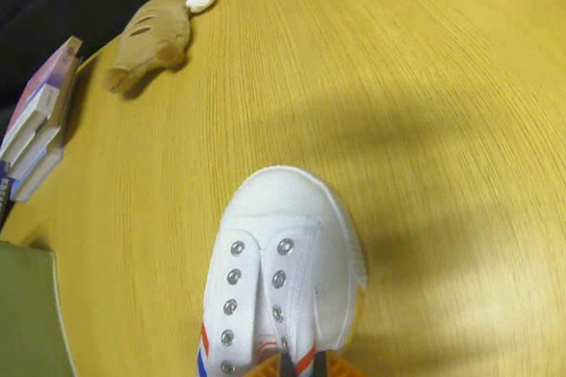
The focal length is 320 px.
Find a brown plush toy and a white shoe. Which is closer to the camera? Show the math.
Brown plush toy: pixel (156, 37), depth ≈ 26.9 cm
White shoe: pixel (288, 275), depth ≈ 15.2 cm
Depths: 15.2 < 26.9
Answer: white shoe
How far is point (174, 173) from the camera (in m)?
0.264
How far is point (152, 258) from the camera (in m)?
0.255
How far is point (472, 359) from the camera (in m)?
0.157
